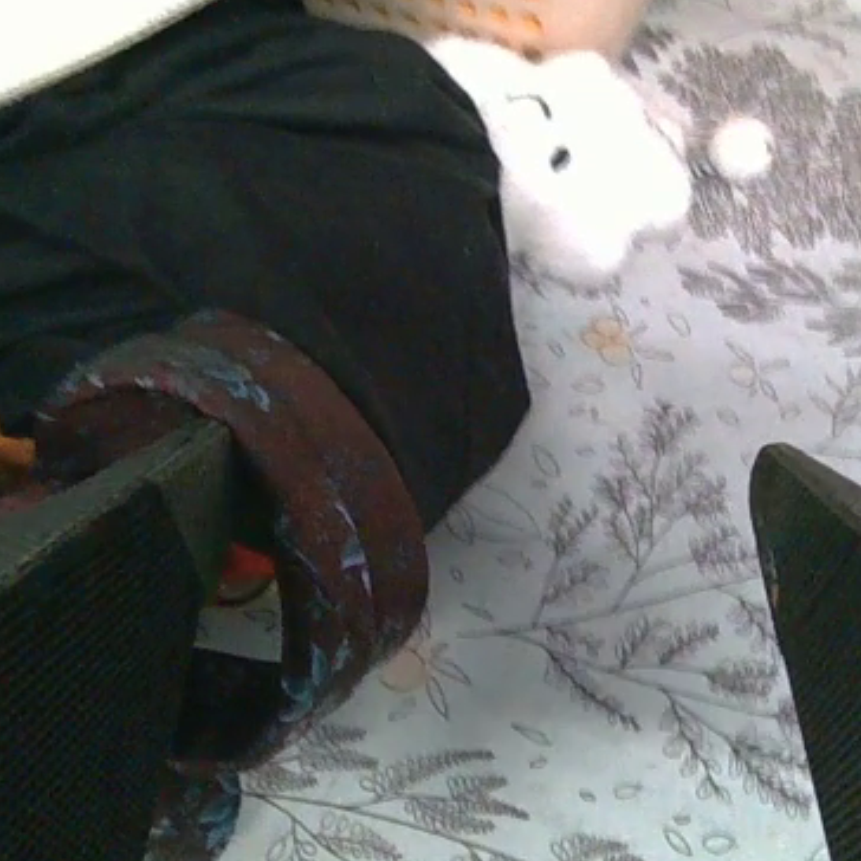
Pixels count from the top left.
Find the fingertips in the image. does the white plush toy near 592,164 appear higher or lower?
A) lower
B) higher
B
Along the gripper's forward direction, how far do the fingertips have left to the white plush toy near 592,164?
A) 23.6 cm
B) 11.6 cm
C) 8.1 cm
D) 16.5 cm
B
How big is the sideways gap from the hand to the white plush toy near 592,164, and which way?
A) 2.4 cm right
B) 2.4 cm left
A
